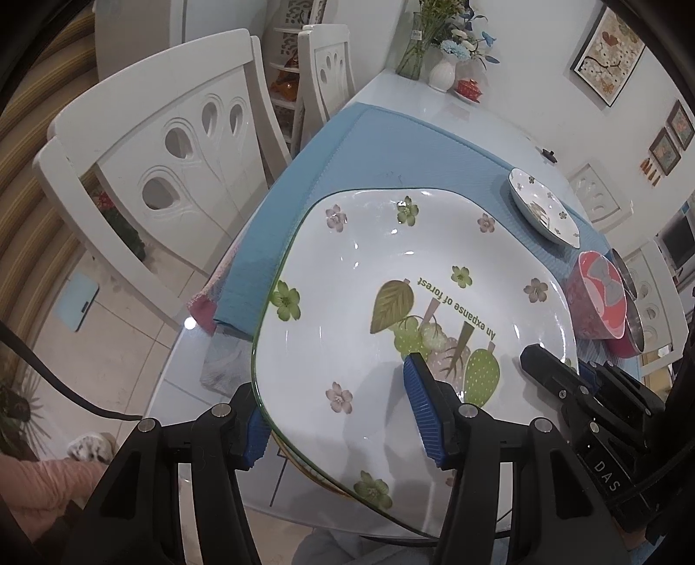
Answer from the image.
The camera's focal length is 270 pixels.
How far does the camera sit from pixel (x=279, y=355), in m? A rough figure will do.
It's about 0.09 meters away.
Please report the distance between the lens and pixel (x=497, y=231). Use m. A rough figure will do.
Its depth is about 0.16 meters.
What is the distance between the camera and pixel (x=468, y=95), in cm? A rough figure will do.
About 72 centimeters from the camera.
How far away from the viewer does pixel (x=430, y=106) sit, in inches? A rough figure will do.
I'd say 23 inches.
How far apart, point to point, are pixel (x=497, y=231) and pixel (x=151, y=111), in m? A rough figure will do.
That's roughly 0.31 meters.
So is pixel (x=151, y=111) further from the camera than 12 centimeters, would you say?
Yes
